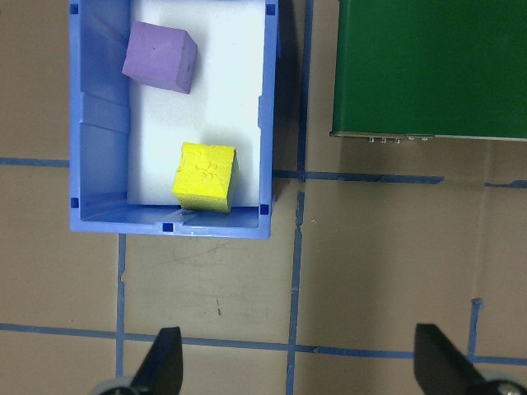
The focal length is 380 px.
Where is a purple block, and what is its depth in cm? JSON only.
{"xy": [160, 58], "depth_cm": 41.1}
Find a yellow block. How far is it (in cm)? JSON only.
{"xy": [205, 177], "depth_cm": 41.1}
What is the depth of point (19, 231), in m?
0.536
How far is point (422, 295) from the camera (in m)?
0.506
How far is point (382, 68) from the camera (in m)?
0.420
